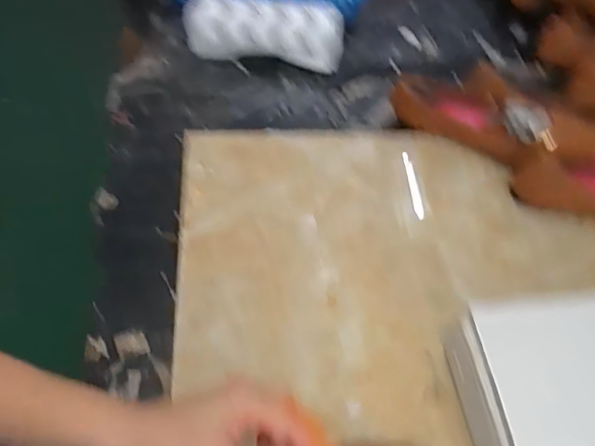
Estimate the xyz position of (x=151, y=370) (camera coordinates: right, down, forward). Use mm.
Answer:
(-142, 142, 483)

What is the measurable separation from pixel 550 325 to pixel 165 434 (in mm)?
387

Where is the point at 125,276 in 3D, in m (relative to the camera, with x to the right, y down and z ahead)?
(-0.183, 0.057, 0.531)

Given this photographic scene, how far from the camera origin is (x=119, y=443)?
0.34 meters

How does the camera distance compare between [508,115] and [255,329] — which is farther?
[508,115]

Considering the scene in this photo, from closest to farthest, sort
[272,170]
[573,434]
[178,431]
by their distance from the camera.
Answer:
[178,431]
[573,434]
[272,170]

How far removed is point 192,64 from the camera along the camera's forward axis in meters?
0.71

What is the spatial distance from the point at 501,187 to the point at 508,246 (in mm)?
84

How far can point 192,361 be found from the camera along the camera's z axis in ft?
1.54

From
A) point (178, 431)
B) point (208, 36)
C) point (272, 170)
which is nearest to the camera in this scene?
point (178, 431)

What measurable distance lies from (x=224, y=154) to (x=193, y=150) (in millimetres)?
36

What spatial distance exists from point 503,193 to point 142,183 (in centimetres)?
44.3

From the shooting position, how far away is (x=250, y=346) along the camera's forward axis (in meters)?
0.48

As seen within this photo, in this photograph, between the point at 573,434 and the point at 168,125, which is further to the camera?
the point at 168,125

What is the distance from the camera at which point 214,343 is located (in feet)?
1.57

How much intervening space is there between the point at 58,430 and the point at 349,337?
10.47 inches

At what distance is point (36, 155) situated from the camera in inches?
59.31

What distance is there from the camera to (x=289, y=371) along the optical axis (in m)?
0.47

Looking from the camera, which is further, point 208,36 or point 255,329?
point 208,36

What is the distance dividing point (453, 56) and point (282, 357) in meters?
0.55

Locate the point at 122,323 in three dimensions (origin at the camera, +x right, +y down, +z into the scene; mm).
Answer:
(-180, 103, 512)

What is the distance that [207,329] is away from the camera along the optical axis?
0.49 meters

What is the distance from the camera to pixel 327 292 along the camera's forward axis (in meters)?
0.52
